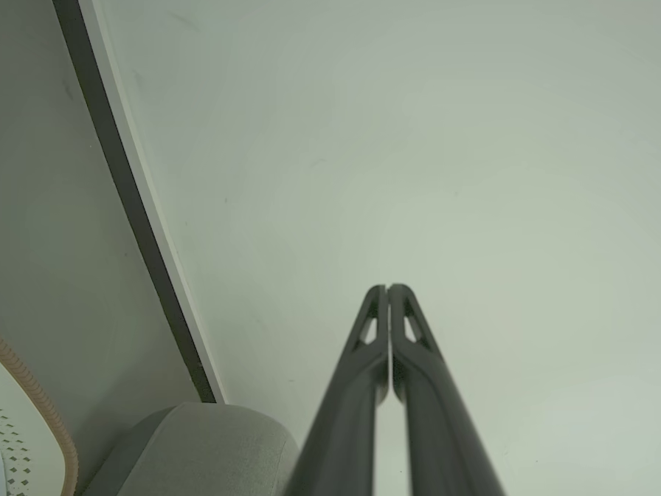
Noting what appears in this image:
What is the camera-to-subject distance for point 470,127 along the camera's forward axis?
1.833 ft

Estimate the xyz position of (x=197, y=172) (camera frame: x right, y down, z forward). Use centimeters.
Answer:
(-23.2, -13.3, 67.3)

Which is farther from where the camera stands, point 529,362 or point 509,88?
point 529,362

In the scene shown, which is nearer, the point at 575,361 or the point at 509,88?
the point at 509,88

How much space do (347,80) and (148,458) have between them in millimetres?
678

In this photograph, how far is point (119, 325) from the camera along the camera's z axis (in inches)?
28.13

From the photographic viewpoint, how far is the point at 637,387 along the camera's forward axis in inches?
29.78

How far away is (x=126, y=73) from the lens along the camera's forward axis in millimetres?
609

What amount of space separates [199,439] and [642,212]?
86.9 centimetres

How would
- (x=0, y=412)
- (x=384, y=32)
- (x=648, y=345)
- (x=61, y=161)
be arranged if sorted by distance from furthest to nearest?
(x=648, y=345) > (x=61, y=161) > (x=384, y=32) > (x=0, y=412)

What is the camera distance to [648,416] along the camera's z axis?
798 mm

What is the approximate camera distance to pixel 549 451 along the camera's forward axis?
91.7cm

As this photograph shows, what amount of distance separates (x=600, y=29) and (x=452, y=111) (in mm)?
230

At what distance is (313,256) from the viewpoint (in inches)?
28.35

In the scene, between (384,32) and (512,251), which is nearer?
(384,32)

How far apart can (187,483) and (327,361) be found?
1.259 ft

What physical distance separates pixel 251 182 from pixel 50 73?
0.321 metres

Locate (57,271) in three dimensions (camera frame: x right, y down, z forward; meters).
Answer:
(-0.414, 0.037, 0.591)

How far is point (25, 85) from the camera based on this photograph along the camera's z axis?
54.1cm

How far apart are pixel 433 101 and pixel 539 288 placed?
42.3 cm

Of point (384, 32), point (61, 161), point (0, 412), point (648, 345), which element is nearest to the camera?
point (0, 412)

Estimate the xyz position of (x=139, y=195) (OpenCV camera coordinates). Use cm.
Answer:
(-34.3, -9.4, 70.1)

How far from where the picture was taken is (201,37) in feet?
1.854
